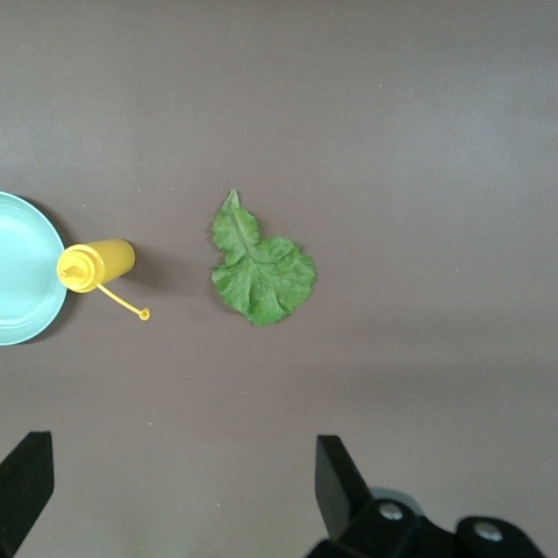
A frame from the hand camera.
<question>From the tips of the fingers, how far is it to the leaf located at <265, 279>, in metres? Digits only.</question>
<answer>0.414</answer>
